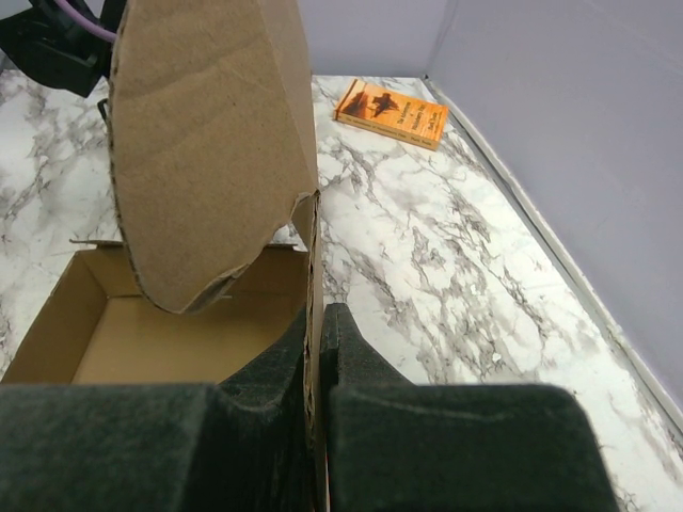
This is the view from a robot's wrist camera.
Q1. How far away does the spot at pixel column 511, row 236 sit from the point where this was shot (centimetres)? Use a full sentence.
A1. The range from the camera to the spot at pixel column 511, row 236 is 56.3 centimetres.

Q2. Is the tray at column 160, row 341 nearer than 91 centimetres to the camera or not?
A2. yes

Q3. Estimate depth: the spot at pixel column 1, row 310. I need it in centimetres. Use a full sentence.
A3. The distance between the lens and the spot at pixel column 1, row 310 is 38.6 centimetres.

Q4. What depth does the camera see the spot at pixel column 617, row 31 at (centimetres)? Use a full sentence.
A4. The camera sees the spot at pixel column 617, row 31 at a depth of 47.2 centimetres.

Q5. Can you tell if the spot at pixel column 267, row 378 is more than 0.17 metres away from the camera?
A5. no

